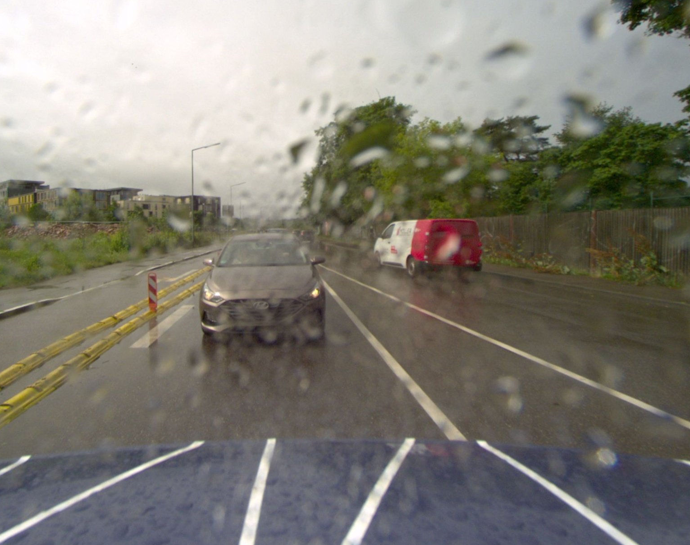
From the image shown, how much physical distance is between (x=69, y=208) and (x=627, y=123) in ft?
294

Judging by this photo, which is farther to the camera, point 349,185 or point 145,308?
point 349,185

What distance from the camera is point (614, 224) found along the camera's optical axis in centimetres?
1391

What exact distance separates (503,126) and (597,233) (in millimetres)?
65313

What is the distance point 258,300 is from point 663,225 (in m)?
11.9

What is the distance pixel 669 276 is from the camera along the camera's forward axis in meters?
12.5

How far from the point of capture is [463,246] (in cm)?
1183

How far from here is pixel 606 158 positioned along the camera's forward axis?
201 feet

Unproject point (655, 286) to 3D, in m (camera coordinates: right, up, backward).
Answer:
(7.83, -0.26, -12.44)

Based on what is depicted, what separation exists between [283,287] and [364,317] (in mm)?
2495

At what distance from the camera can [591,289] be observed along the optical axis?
11996 millimetres

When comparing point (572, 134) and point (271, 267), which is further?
point (572, 134)

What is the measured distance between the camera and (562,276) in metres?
14.9

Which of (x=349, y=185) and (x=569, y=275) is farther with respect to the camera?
(x=349, y=185)

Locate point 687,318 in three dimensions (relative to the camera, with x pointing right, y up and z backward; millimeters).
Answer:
(6344, -801, -9310)

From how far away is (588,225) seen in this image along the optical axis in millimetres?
14821

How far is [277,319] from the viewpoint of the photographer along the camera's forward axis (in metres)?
5.35

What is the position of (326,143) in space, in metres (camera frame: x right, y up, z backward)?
(-2.46, 14.66, -45.63)

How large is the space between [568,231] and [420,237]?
5.88 metres

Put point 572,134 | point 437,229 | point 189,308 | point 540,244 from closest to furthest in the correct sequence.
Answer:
1. point 189,308
2. point 437,229
3. point 540,244
4. point 572,134

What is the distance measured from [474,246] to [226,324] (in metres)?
8.50

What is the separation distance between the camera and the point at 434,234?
12.3m

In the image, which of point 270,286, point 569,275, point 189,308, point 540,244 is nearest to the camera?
point 270,286
